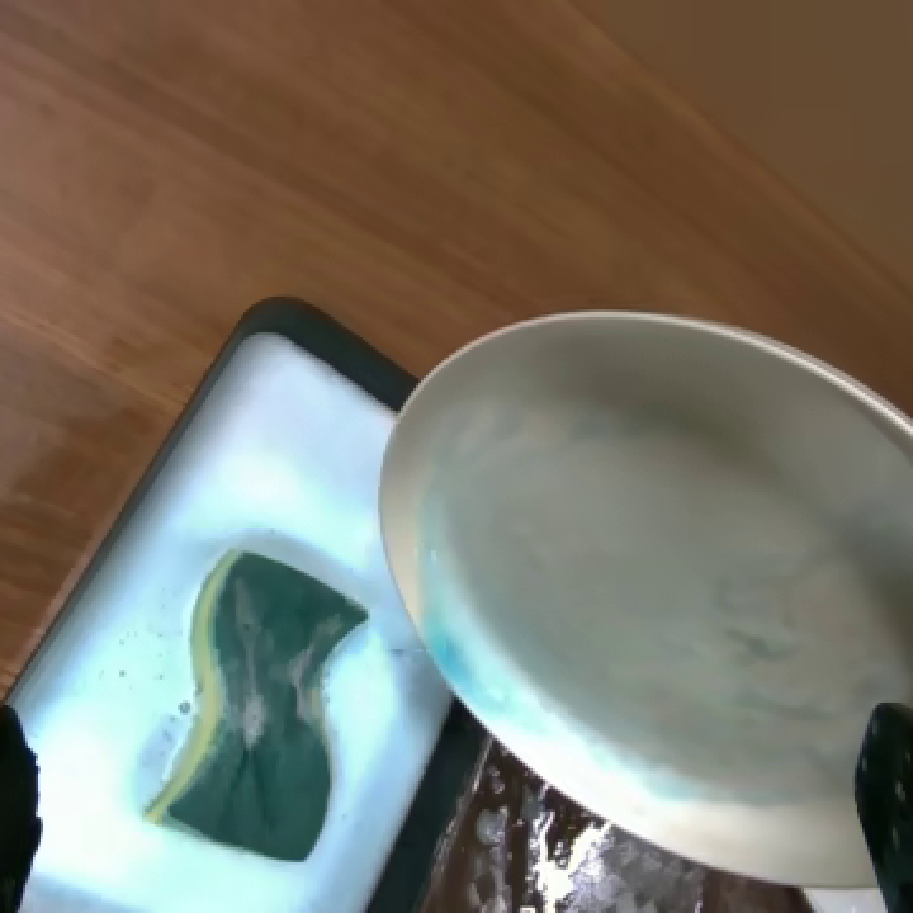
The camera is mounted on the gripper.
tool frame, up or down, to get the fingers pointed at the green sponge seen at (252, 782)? Down
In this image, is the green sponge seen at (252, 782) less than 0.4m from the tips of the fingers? Yep
